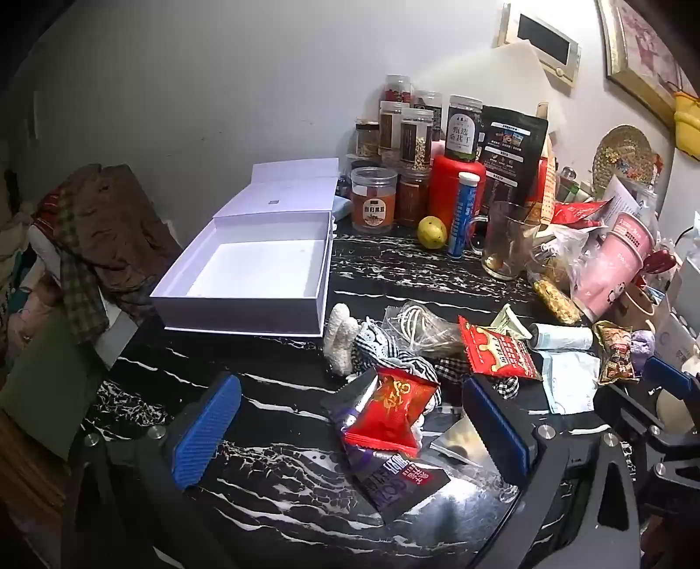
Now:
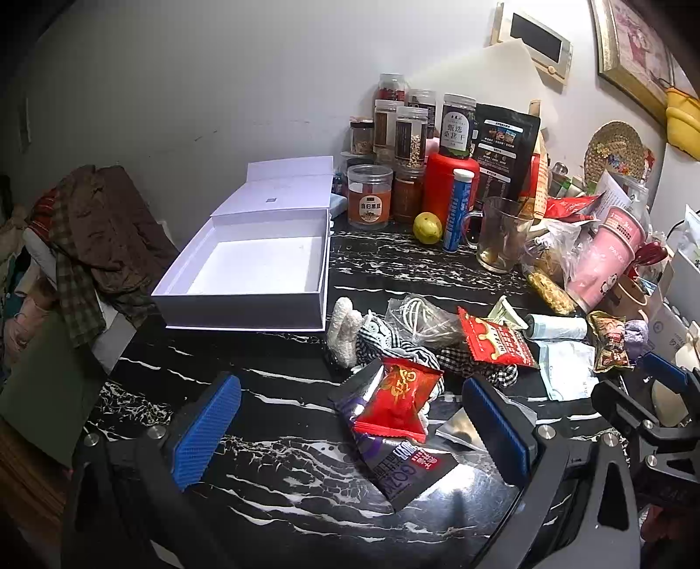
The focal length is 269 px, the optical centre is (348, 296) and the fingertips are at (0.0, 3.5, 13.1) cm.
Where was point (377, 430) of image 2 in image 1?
[368, 442]
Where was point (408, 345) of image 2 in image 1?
[405, 355]
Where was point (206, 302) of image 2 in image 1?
[204, 304]
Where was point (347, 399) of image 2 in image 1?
[340, 408]
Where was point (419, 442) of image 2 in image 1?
[411, 456]
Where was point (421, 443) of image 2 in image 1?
[413, 457]
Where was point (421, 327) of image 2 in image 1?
[419, 336]
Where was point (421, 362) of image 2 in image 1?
[417, 373]
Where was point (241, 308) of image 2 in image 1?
[239, 312]
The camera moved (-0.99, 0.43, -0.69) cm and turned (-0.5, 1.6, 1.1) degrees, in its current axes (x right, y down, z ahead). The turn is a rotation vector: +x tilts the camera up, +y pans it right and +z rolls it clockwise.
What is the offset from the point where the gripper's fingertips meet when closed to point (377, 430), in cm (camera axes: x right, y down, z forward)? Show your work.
Match in image 1: (368, 442)
Lens distortion: significant, but it mostly cancels in the depth
Corrected for the turn = (368, 442) rotated by (0.5, -1.6, -1.1) degrees = (363, 438)
Parallax in x = 363 - 377 = -14 px
Pixels from centre = 363 - 348 = 15 px
Depth = (focal length * move right - pixels from centre * move ahead) / parallax = (269 * (-0.99) - 15 * (-0.69)) / (-14) = (-266.31 - (-10.35)) / (-14) = -255.96 / (-14) = 18.3 cm
Right of the camera ~ 2.2 cm
Down from the camera ~ 10.0 cm
Offset = (right, down, depth) - fingertips = (2.2, 10.0, 18.3) - (0.0, 3.5, 13.1) = (2.2, 6.5, 5.2) cm
Would the fingertips close on that exact spot? no
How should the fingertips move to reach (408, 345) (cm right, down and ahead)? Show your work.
Match in image 1: (405, 355)
Lens distortion: small
Corrected for the turn = (405, 355) rotated by (0.5, -1.6, -1.1) degrees = (398, 351)
Parallax in x = 398 - 408 = -10 px
Pixels from centre = 398 - 348 = 50 px
Depth = (focal length * move right - pixels from centre * move ahead) / parallax = (269 * (-0.99) - 50 * (-0.69)) / (-10) = (-266.31 - (-34.5)) / (-10) = -231.81 / (-10) = 23.2 cm
Right of the camera ~ 5.3 cm
Down from the camera ~ 4.4 cm
Offset = (right, down, depth) - fingertips = (5.3, 4.4, 23.2) - (0.0, 3.5, 13.1) = (5.3, 0.9, 10.1) cm
Would the fingertips close on that exact spot? no
